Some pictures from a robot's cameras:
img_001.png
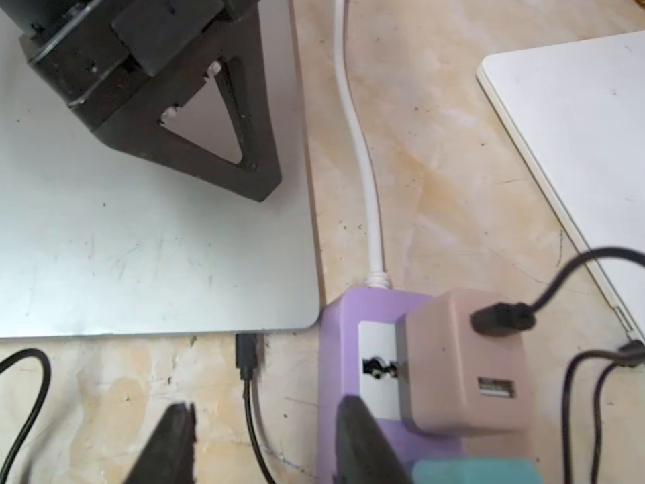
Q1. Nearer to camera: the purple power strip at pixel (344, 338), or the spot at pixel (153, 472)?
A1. spot at pixel (153, 472)

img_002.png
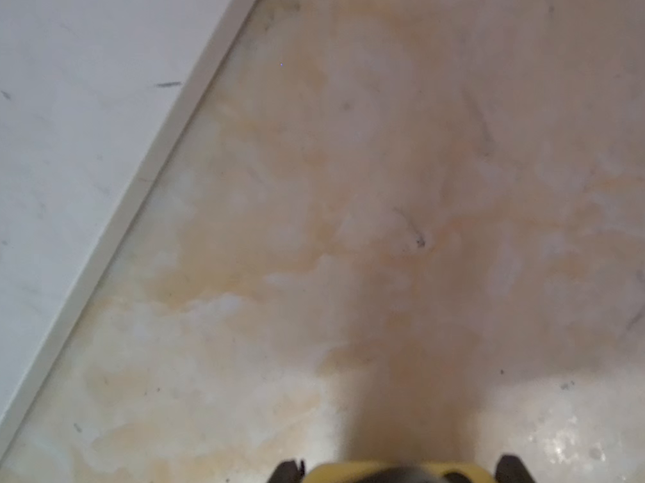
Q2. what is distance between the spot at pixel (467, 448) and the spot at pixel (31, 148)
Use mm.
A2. 135

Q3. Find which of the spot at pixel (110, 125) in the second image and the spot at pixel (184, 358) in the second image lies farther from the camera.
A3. spot at pixel (184, 358) in the second image

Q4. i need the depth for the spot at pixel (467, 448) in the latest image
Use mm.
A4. 119

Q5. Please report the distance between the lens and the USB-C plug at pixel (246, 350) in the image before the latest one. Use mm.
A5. 202

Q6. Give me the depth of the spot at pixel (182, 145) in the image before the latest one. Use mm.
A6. 150

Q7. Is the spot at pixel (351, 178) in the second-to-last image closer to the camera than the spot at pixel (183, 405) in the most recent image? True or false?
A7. false

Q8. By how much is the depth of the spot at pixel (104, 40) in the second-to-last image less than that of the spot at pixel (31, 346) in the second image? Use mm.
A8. 29

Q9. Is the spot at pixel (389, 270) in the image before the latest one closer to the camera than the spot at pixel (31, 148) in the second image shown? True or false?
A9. false

